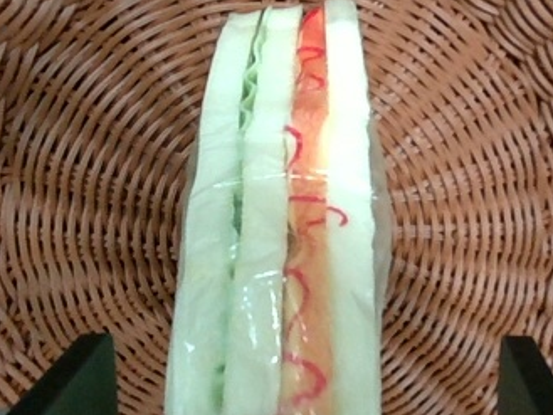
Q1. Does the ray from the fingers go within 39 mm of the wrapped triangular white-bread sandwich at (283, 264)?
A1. Yes.

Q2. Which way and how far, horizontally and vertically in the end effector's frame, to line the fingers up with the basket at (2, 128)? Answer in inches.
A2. Go 4.8 in left and 1.6 in up.

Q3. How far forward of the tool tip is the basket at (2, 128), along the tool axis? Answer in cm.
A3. Around 8.7 cm forward.

